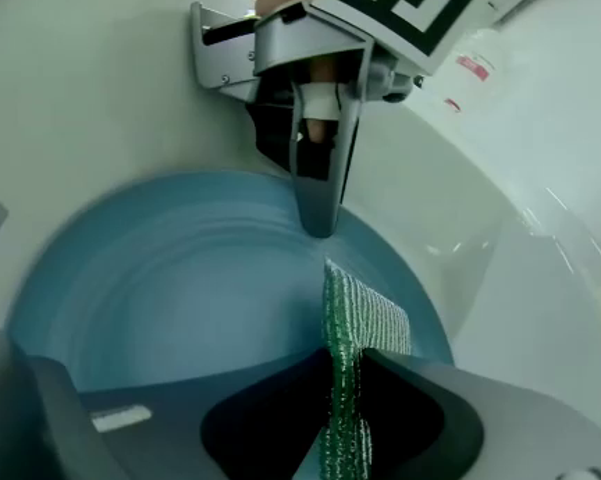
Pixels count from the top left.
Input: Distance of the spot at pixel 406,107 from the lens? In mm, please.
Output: 167mm
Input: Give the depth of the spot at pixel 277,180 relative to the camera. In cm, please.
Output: 14.9cm
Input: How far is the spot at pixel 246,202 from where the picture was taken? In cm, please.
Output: 14.7cm
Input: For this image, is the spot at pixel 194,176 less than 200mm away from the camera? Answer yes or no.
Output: yes
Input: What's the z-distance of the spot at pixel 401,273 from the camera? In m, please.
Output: 0.151m
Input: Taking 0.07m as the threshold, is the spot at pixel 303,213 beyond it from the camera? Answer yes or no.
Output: yes
